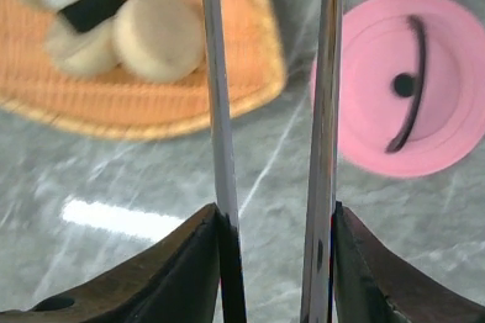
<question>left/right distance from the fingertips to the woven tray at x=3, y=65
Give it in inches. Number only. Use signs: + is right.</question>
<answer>-7.9</answer>
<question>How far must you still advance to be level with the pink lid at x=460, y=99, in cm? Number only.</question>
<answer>14.9</answer>
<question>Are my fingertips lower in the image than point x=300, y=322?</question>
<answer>no</answer>
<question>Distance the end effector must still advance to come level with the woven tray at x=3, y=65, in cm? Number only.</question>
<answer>18.3</answer>
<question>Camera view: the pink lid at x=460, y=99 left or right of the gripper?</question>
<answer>right</answer>
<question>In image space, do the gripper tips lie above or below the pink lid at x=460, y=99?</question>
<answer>below</answer>
